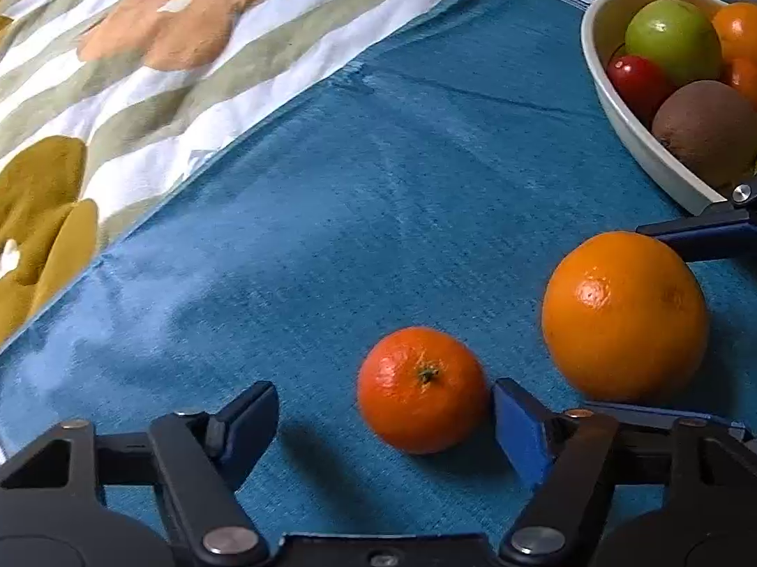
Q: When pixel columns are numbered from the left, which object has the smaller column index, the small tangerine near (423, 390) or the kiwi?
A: The small tangerine.
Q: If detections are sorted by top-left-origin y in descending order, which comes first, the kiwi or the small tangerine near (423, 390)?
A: The small tangerine.
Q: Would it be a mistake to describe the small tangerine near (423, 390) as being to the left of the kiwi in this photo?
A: No.
